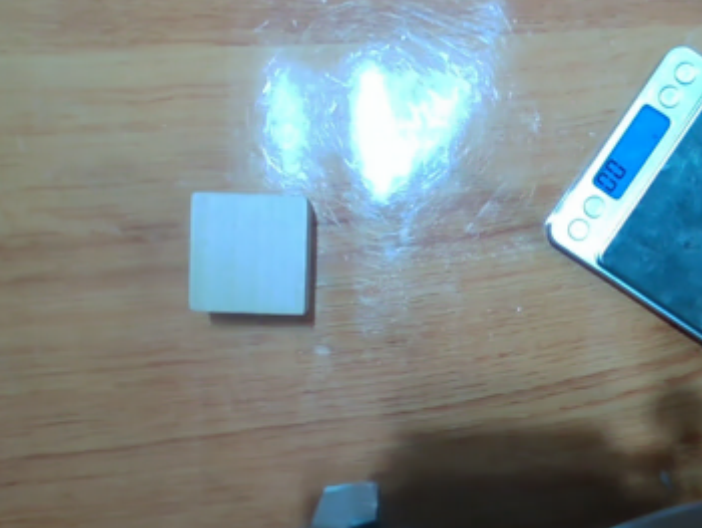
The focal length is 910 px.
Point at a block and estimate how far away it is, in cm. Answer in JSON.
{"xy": [251, 227], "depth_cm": 37.8}
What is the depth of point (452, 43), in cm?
42.3
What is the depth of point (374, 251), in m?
0.43
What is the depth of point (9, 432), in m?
0.43
